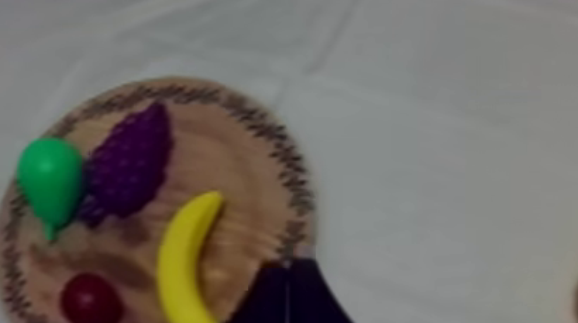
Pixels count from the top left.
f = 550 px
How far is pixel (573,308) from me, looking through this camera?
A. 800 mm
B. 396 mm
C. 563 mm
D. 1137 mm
B. 396 mm
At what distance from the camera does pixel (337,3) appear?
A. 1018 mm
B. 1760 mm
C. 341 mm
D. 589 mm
D. 589 mm
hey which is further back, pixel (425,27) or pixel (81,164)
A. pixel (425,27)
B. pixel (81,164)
A. pixel (425,27)
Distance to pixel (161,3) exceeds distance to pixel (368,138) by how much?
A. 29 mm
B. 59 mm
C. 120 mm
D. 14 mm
C. 120 mm
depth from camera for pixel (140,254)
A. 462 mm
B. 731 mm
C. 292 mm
A. 462 mm
